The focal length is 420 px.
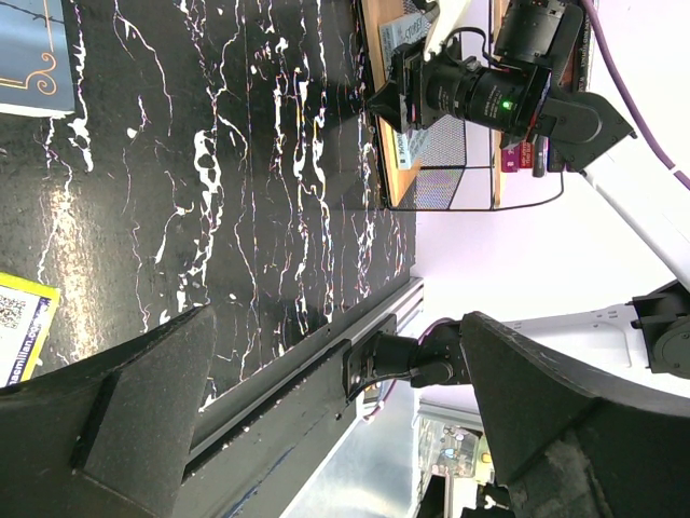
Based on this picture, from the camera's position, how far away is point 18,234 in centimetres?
19.3

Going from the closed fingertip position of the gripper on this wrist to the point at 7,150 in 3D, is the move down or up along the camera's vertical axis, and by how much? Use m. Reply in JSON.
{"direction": "up", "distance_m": 0.070}

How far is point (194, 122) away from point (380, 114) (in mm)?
309

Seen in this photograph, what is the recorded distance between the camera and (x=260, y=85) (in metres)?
0.350

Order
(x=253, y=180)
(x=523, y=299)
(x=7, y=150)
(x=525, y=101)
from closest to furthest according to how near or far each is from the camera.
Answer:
1. (x=7, y=150)
2. (x=253, y=180)
3. (x=525, y=101)
4. (x=523, y=299)

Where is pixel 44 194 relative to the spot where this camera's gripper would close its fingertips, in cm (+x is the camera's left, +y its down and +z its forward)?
(14.5, -5.2, 5.3)

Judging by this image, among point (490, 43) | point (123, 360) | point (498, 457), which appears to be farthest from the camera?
point (490, 43)

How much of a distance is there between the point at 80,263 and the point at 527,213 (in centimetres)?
75.9

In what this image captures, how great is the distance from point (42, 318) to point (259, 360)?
212 mm

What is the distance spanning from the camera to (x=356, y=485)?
61.0cm

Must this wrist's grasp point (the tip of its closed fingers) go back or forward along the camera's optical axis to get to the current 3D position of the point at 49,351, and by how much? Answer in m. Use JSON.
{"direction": "forward", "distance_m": 0.060}

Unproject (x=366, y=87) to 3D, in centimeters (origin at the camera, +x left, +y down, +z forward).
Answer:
(-2.6, -23.1, 55.4)

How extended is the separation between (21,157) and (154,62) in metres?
0.102

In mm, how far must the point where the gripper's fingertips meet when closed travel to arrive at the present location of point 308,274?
303

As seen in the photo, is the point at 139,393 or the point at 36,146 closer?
the point at 139,393

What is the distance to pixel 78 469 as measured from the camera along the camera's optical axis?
7.0 centimetres

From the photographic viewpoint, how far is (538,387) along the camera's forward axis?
0.091 metres

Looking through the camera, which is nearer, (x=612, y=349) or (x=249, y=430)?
(x=249, y=430)

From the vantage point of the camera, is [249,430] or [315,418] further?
[315,418]

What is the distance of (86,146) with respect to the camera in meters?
0.220

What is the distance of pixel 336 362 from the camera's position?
523 millimetres

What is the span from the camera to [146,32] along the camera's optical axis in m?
0.247

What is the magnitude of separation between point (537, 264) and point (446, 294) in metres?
0.188

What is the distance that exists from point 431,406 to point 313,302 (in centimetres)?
62.5

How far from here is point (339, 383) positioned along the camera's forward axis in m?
0.533

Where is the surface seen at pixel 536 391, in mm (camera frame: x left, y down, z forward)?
(-42, 28, 93)

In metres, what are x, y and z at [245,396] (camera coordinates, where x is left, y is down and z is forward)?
(0.089, 0.117, 0.367)
